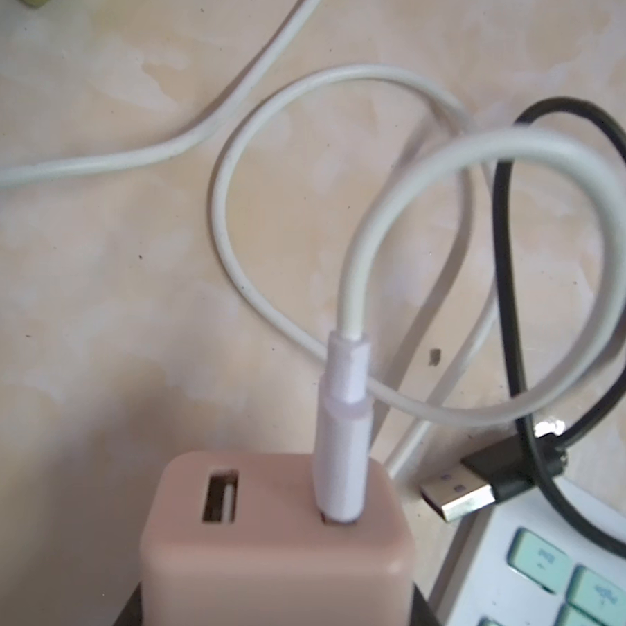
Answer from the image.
### how long is the thing, the white plug located at [343, 447]
Tell me briefly.
Somewhere around 0.024 m.

### How far from the white plug located at [343, 447] is the pink charger located at [271, 540]? Tell me briefly.
It comes to 0.015 m.

### Estimate the camera's range to the white plug located at [343, 447]. Tell me briefly.
Somewhere near 0.061 m.

